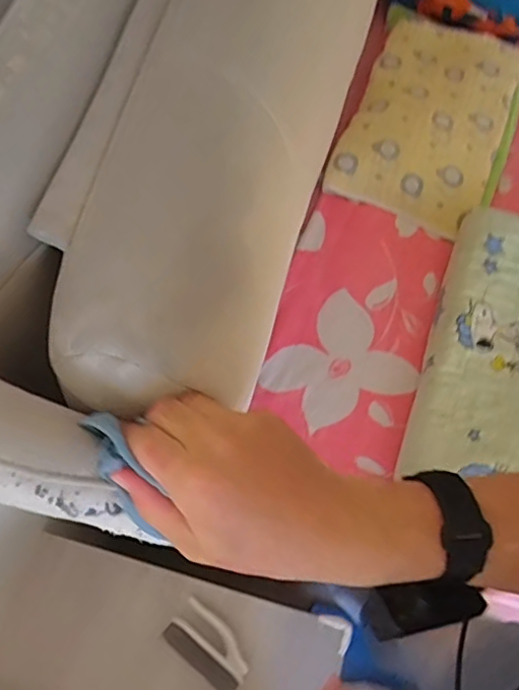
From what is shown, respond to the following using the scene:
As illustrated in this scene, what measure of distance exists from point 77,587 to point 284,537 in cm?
62.0

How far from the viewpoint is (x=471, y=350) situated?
0.893m

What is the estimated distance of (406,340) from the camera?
969mm

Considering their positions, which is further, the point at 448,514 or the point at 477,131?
the point at 477,131

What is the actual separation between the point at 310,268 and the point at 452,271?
0.763ft

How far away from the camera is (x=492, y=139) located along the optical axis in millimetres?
1020

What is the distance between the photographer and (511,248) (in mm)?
934

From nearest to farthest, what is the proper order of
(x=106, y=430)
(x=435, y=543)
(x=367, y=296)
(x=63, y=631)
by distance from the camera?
(x=435, y=543) < (x=106, y=430) < (x=63, y=631) < (x=367, y=296)

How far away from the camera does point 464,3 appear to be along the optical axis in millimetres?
1121

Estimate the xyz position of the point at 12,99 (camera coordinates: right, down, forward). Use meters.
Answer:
(-0.163, -0.162, 0.406)

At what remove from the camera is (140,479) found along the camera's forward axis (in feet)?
1.089

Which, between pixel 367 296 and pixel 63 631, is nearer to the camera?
pixel 63 631

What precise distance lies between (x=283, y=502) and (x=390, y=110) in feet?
2.969

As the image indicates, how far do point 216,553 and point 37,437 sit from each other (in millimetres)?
118

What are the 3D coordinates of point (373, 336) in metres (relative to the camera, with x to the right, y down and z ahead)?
(0.187, -0.013, 0.962)

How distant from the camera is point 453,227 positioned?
100.9 cm

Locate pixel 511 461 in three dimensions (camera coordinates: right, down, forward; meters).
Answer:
(0.354, 0.164, 0.810)

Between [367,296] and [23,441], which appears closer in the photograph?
[23,441]

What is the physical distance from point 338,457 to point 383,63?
748 mm

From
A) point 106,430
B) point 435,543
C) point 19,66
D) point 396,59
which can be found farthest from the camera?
point 396,59

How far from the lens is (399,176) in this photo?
1.026m

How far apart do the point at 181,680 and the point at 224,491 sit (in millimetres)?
613

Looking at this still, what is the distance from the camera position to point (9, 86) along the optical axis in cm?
40.8
